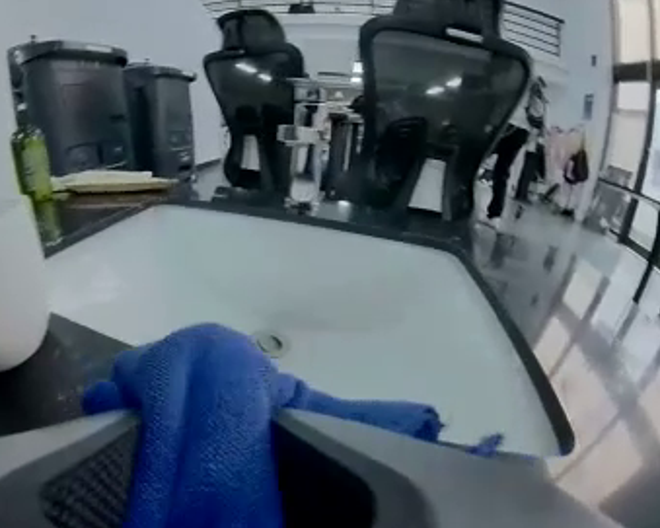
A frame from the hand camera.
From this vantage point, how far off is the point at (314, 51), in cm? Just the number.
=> 508.9
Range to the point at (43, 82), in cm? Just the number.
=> 61.3
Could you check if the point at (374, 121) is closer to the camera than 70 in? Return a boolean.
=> True
